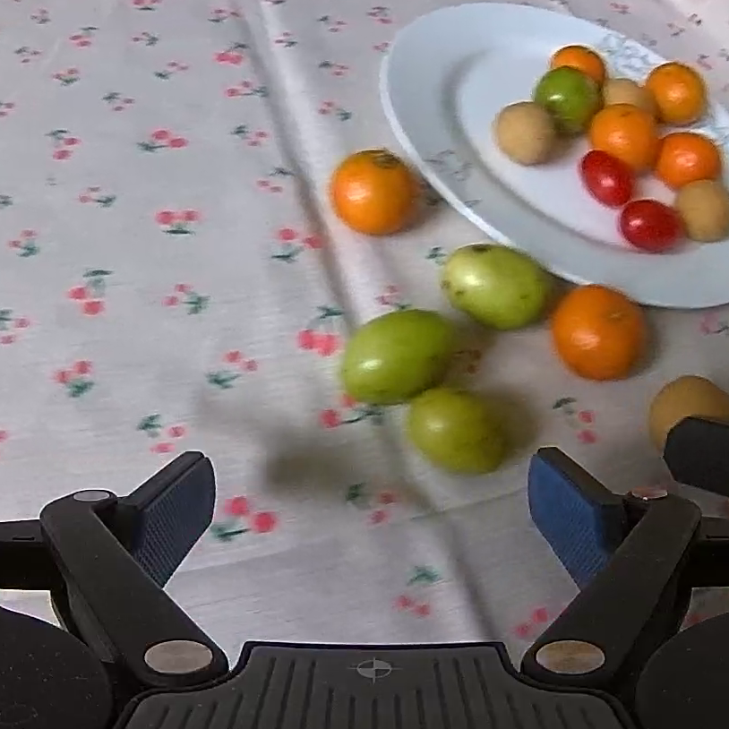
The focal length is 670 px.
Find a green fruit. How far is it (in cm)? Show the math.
Pixel: (398, 355)
Edges: (343, 356), (451, 356)
Apparent size = 451 - 343 = 108 px
Actual size ≈ 3.1 cm
Depth = focal length × actual size / apparent size = 670 × 3.1 / 108 = 19.2 cm
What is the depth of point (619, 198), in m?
0.262
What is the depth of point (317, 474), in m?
0.184
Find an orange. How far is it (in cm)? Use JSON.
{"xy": [621, 128], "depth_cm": 26.9}
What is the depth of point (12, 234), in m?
0.211
